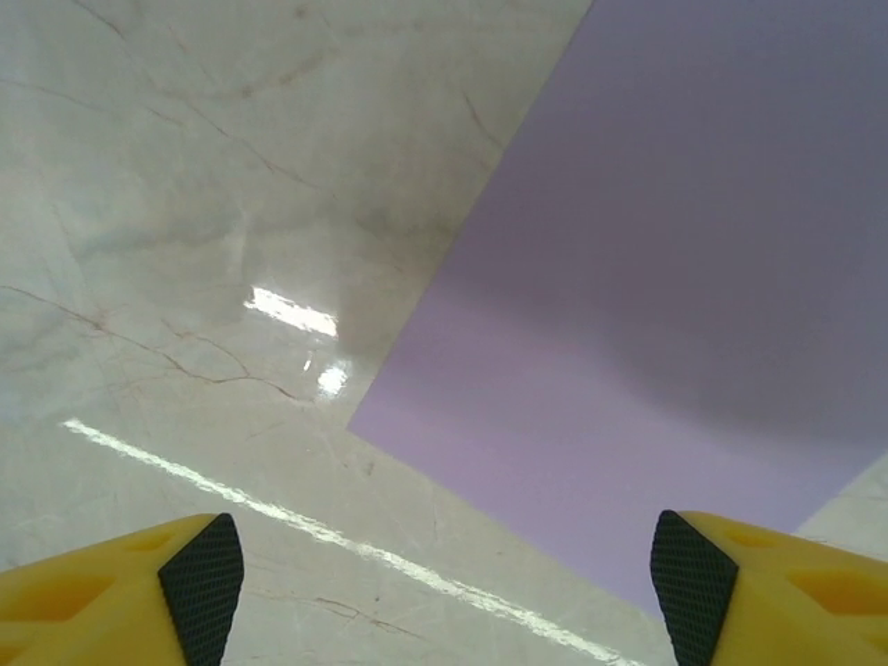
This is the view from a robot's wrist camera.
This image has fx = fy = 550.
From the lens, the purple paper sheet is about 11 centimeters away.
